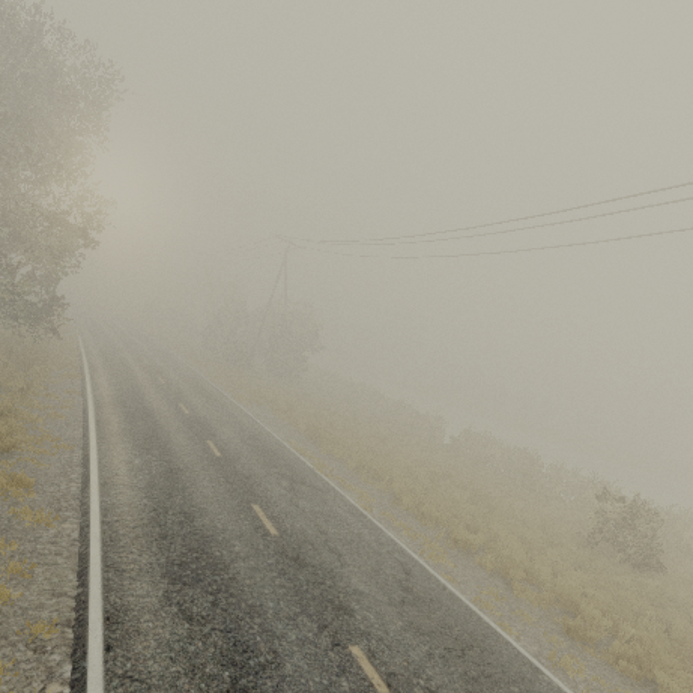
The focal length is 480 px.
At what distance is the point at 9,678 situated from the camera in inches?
191

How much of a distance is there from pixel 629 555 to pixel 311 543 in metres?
11.8

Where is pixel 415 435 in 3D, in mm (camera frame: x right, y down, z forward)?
(4364, 5928, 31478)

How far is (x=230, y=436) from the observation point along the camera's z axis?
17.1 m

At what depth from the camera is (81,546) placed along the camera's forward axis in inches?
304

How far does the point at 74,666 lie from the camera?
5.24 metres

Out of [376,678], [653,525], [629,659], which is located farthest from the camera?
[653,525]

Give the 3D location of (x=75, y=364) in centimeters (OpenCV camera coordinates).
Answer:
(-1382, 99, 2328)

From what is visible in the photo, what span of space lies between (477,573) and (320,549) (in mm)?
4501

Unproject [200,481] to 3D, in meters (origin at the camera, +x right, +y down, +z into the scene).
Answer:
(-3.77, 3.52, 11.81)

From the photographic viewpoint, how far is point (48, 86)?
1933 cm

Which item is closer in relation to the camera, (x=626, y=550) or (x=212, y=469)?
(x=212, y=469)

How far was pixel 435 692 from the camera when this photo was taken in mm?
6567

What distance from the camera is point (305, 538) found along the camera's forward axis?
33.8 feet

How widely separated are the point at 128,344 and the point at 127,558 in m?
29.9

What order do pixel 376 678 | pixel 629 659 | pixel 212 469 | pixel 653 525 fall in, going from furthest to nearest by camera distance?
pixel 653 525
pixel 212 469
pixel 629 659
pixel 376 678

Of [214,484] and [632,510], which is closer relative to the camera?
[214,484]

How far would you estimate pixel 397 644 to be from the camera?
24.4 ft

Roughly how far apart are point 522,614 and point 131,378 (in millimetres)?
19344

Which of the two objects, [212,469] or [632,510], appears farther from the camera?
[632,510]
